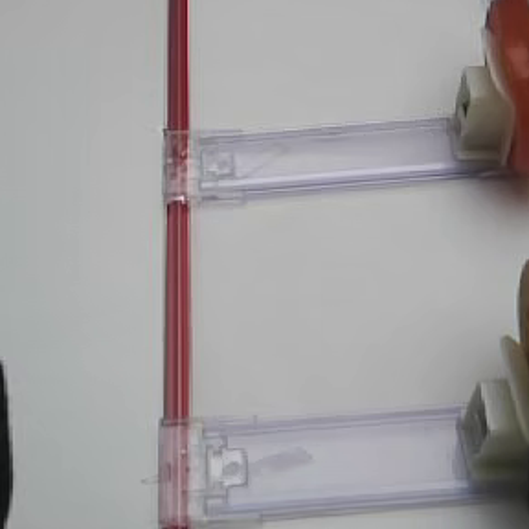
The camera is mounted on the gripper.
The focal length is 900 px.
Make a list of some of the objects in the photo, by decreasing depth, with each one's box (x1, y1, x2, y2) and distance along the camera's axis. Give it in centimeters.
clear plastic rail: [165, 118, 505, 204], 41.3 cm
white plastic block: [454, 66, 512, 162], 38.0 cm
clear plastic rail: [160, 408, 522, 527], 33.4 cm
white plastic block: [463, 380, 529, 470], 29.7 cm

